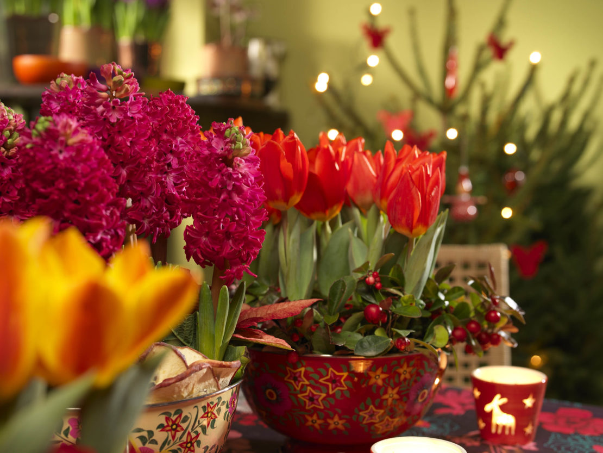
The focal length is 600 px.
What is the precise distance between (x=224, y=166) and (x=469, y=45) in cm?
225

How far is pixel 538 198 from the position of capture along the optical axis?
2.16 metres

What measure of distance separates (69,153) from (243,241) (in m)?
0.13

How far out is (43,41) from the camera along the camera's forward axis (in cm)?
216

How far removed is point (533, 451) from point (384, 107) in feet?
6.74

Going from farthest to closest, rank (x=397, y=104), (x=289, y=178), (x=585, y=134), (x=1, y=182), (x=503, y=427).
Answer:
(x=397, y=104)
(x=585, y=134)
(x=503, y=427)
(x=289, y=178)
(x=1, y=182)

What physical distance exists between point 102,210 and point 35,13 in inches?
84.9

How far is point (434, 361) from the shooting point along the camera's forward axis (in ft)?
1.76

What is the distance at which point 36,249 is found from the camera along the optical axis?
8.1 inches

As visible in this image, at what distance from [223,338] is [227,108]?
193 centimetres

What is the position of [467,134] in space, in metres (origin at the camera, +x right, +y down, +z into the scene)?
(0.60, -0.33, 2.17)

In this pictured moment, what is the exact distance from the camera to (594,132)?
7.24 ft

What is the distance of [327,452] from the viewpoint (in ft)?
1.83

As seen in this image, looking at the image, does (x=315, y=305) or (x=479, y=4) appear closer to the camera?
(x=315, y=305)

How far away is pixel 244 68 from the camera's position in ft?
7.85

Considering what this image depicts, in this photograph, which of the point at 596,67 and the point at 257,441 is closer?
the point at 257,441

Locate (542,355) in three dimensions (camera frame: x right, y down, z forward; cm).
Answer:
(83, 44, 204)

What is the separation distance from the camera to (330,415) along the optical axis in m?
0.52

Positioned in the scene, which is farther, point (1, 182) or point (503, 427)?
point (503, 427)

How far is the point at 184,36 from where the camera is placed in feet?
8.05

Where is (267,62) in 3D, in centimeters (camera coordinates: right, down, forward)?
(-15, -71, 258)

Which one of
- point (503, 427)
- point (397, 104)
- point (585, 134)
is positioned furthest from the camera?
point (397, 104)

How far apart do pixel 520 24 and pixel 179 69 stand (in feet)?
4.50
